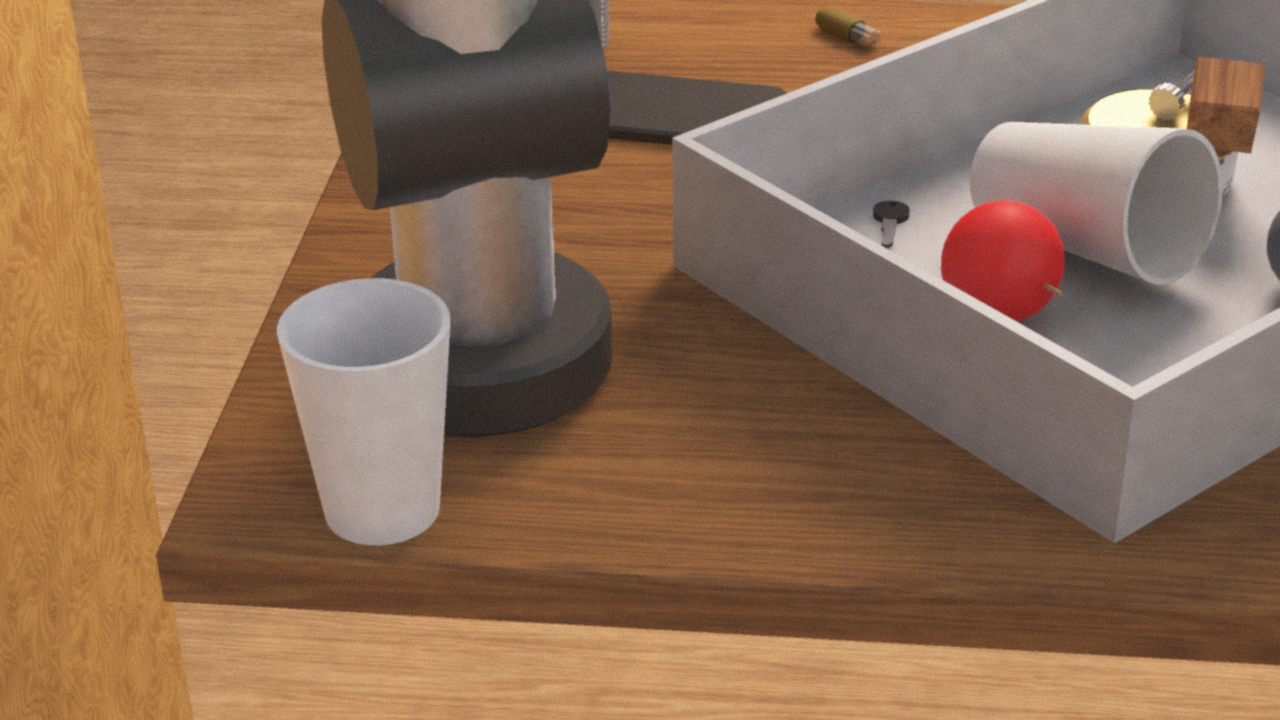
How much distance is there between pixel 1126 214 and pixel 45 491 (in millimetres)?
787

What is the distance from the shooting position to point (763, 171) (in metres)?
1.127

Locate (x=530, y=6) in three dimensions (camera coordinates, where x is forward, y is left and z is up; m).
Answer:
(0.928, 0.047, 0.152)

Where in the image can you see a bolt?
(1170, 98)

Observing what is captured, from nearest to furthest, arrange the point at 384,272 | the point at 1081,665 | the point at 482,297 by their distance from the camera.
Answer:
the point at 482,297 < the point at 384,272 < the point at 1081,665

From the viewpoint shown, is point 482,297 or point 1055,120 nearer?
point 482,297

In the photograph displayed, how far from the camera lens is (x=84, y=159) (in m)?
1.515

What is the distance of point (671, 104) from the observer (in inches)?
49.62

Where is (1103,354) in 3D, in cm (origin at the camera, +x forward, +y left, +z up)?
(104.4, -22.4, 0.3)

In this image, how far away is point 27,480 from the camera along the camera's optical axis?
4.709 feet

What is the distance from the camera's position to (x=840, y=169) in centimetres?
116.5

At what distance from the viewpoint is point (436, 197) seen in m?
0.954

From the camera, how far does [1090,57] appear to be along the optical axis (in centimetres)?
126.4

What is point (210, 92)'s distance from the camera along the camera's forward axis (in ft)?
9.400

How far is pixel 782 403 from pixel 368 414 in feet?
0.731

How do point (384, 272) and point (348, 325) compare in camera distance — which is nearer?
point (348, 325)

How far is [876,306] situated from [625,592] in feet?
0.618

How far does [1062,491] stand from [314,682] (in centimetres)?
108.6
